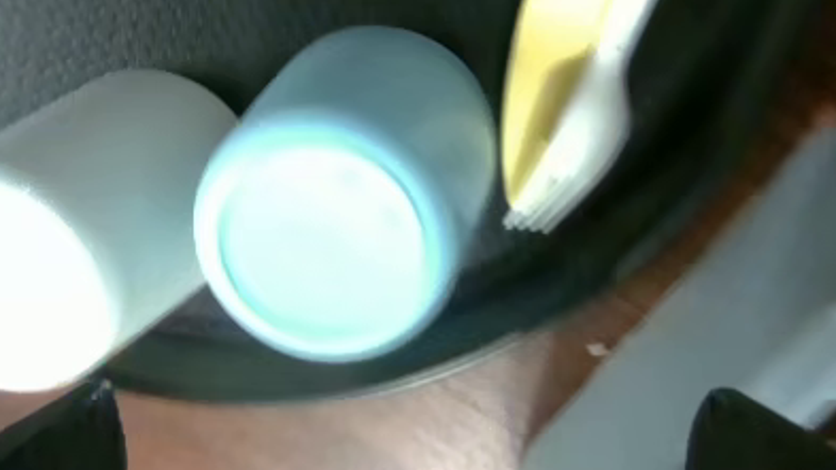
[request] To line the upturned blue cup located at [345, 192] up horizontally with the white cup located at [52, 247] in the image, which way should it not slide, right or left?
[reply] Right
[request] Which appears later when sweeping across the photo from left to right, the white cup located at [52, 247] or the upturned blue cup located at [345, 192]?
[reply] The upturned blue cup
